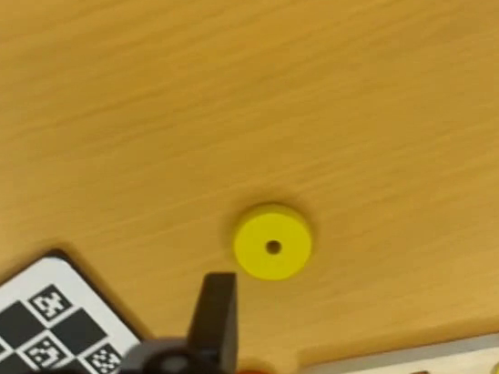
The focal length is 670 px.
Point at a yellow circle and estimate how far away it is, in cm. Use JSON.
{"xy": [271, 238], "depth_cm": 30.7}
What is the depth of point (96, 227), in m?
0.310
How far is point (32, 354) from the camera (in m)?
0.326
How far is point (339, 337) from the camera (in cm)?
34.7
